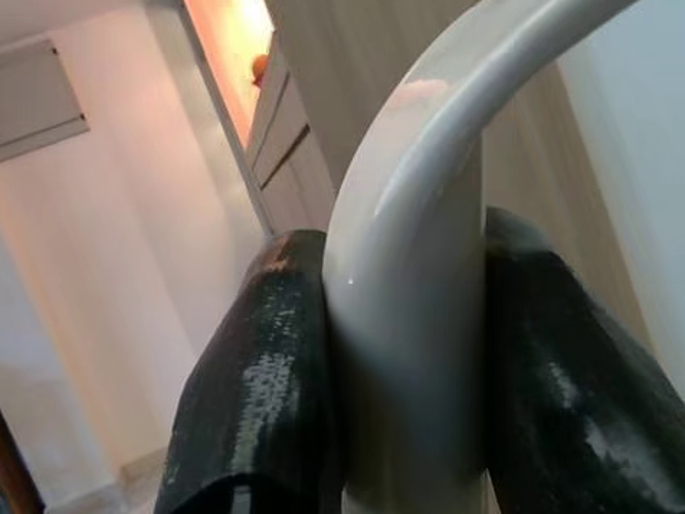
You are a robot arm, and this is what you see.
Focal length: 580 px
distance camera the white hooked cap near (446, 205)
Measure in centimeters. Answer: It's roughly 6.3 cm from the lens.
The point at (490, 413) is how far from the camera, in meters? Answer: Its depth is about 0.071 m.
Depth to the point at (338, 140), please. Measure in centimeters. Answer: 91.9 cm from the camera.
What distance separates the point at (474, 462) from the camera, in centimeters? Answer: Depth: 7.4 cm.
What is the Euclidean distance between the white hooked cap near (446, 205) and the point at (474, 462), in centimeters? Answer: Looks like 3.4 cm.
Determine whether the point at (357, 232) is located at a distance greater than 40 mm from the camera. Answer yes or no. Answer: yes
